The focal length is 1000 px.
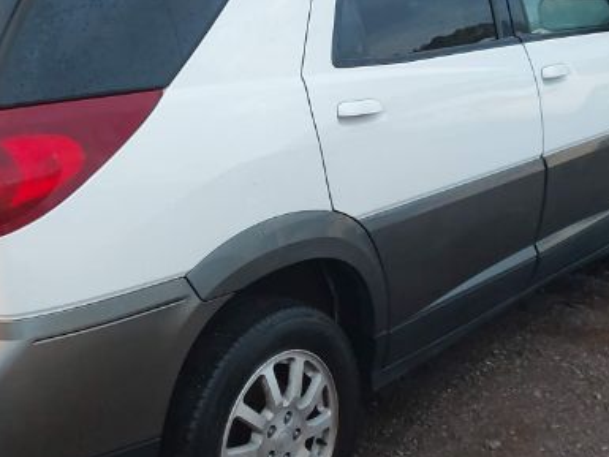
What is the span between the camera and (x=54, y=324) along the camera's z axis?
2.11m

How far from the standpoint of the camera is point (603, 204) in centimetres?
432

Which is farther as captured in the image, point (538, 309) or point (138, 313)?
point (538, 309)

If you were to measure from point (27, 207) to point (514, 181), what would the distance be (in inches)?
80.1

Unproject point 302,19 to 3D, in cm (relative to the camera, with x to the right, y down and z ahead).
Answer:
(-1, -57, 275)

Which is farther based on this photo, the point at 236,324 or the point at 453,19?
the point at 453,19

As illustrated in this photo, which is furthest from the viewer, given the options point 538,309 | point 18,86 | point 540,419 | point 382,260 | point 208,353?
point 538,309

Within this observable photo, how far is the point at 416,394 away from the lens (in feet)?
12.8

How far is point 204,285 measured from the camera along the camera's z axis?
2.40m

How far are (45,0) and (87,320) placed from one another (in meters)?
0.72

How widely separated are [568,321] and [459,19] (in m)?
1.70

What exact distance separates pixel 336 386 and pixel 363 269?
354 millimetres

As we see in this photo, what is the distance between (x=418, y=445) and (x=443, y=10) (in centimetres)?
148

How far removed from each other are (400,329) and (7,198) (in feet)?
5.03

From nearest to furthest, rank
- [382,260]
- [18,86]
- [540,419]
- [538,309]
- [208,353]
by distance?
1. [18,86]
2. [208,353]
3. [382,260]
4. [540,419]
5. [538,309]

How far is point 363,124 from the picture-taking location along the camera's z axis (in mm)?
2890

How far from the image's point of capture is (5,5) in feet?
7.02

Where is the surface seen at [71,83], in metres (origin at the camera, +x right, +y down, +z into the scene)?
(-0.52, -0.32, 2.17)

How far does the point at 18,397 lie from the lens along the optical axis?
6.86ft

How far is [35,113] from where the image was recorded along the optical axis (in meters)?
2.10

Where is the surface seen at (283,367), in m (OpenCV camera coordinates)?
(-0.06, 0.39, 2.78)

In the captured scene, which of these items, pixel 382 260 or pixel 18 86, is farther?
pixel 382 260

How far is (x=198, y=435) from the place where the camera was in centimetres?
246
